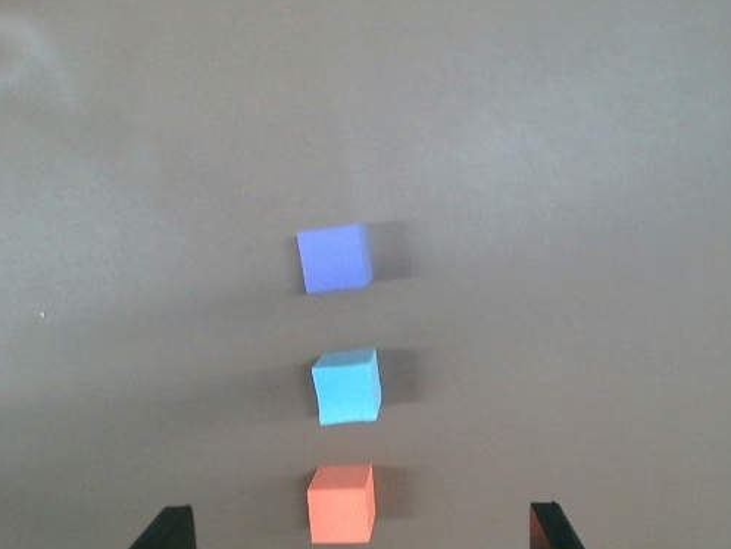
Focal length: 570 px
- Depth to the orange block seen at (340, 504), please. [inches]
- Close to 23.2 in.
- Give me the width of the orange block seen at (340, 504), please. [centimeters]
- Roughly 7.2 cm.
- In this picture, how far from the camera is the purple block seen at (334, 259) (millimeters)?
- Looks like 545 mm.
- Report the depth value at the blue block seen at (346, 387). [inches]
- Around 22.4 in.
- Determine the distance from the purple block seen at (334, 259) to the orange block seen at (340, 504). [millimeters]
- 253 mm or so.
